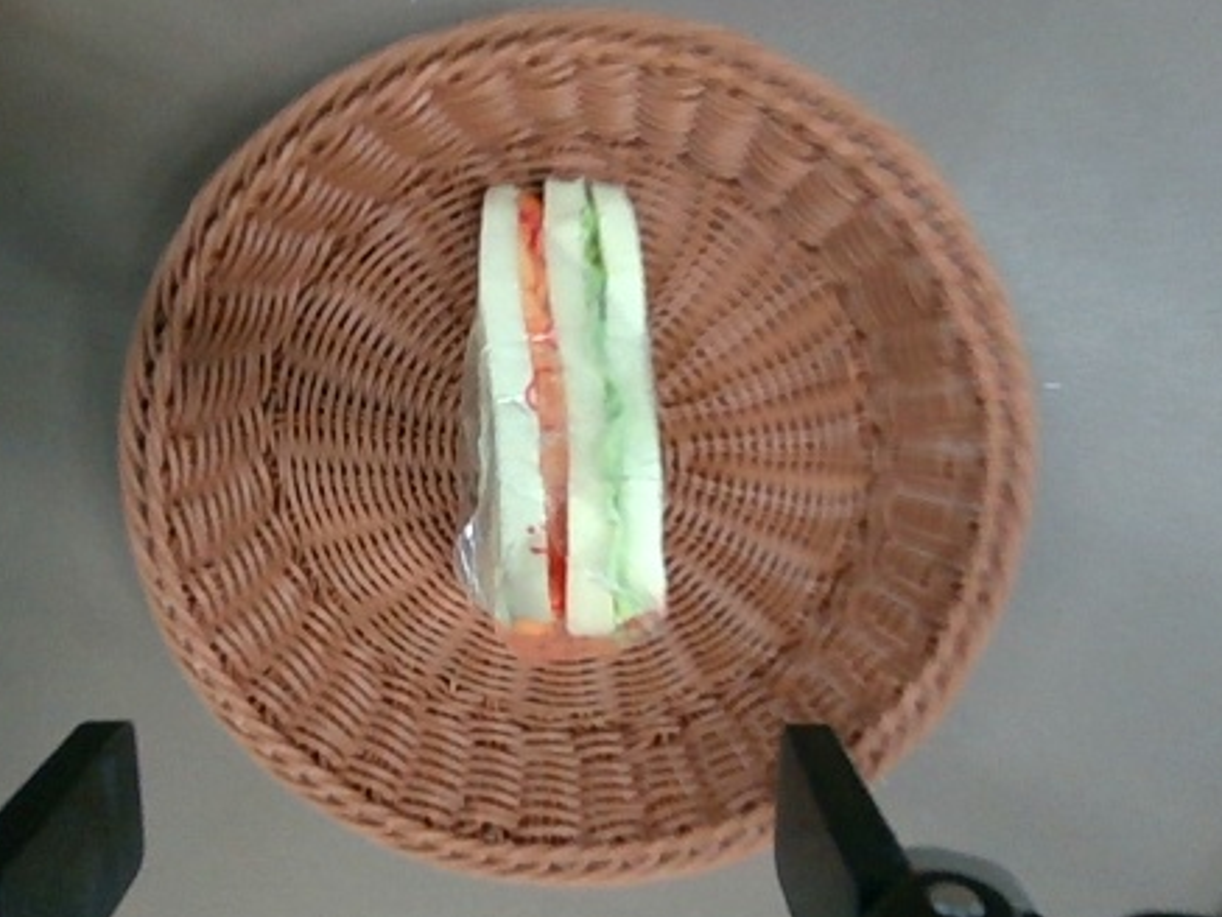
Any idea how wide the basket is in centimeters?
29 cm
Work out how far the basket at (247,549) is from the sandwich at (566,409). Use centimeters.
15 cm
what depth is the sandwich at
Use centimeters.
31 cm
